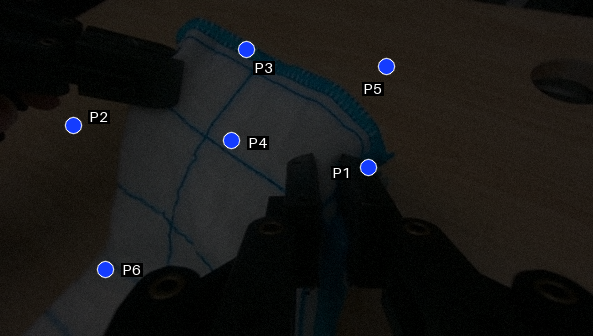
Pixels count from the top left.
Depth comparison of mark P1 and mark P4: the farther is mark P4.
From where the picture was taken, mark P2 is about 11.0 inches away.
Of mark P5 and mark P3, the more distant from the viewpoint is mark P5.
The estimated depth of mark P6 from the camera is 7.1 inches.
